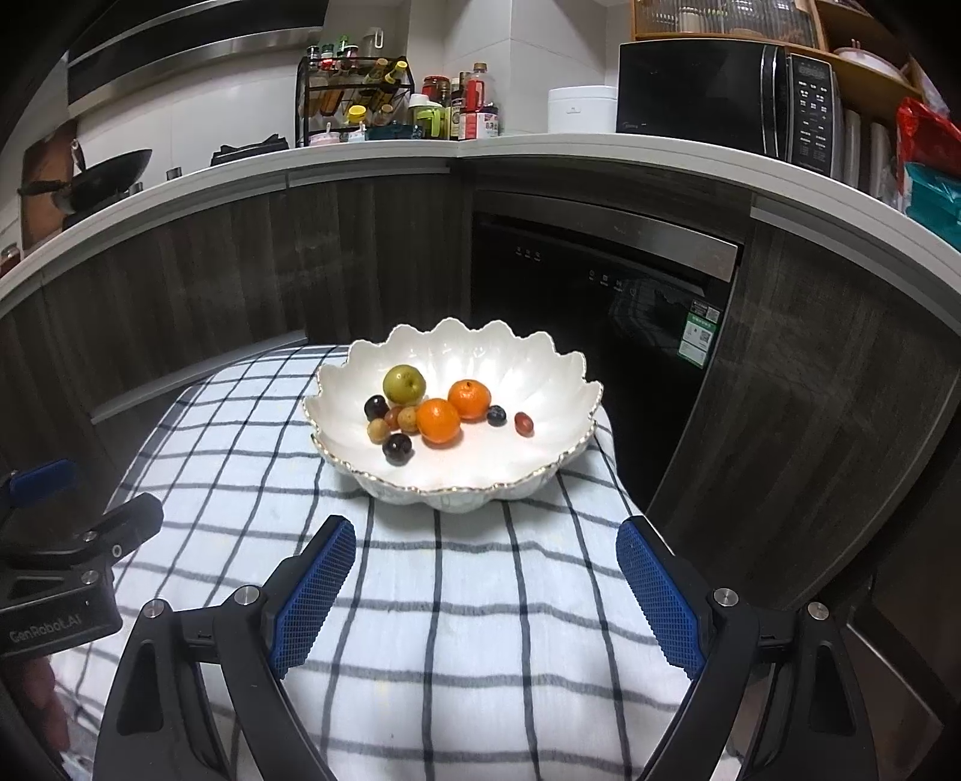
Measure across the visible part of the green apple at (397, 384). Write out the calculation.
True span ≈ 4.7 cm
Opposite edges: (382, 384), (425, 384)
Apparent span = 425 - 382 = 43 px
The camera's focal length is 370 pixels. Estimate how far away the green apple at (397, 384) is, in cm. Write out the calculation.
Depth = focal length · true span / apparent span = 370 · 4.7 / 43 = 40.4 cm
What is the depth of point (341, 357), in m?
0.520
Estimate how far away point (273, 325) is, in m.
0.678
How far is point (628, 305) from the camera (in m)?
0.516
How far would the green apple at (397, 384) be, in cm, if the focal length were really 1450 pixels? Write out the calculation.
Depth = focal length · true span / apparent span = 1450 · 4.7 / 43 = 158.5 cm
